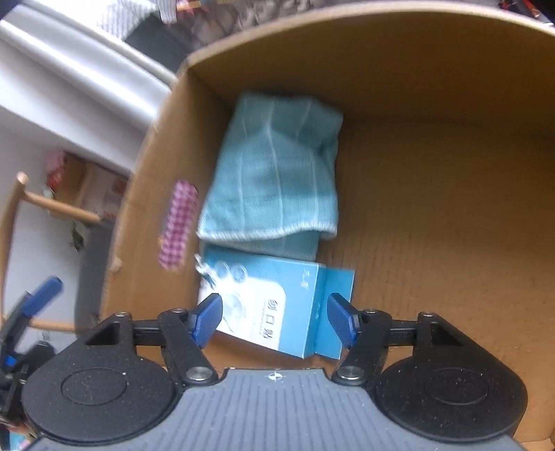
Query: Next, the distance between the folded teal towel at (277, 169) and the spot at pixel (245, 270). Reply in plain English.
Result: They're about 8.0cm apart.
Query: Looking at this photo, what's the depth of the spot at pixel (245, 270)? Reply in plain English.
Result: Roughly 19.9cm.
Query: Judging by depth only, is the spot at pixel (455, 88) nearer to the viewer than the spot at pixel (185, 355)? (Y/N)
Result: N
